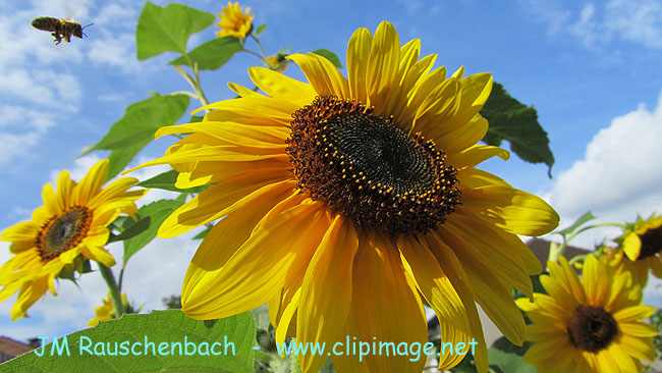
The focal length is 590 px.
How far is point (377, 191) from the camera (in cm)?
24.4
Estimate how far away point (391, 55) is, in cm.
25.5
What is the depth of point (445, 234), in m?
0.254
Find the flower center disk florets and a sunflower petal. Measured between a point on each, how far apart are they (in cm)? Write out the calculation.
Flower center disk florets: at (371, 167), depth ≈ 25.2 cm
Sunflower petal: at (257, 265), depth ≈ 21.4 cm
Difference in the image plane ≈ 5.7 cm
Depth difference = 25.2 - 21.4 = 3.8 cm
Distance = √(difference in the image plane² + depth difference²) = √(5.7² + 3.8²) = 6.9 cm
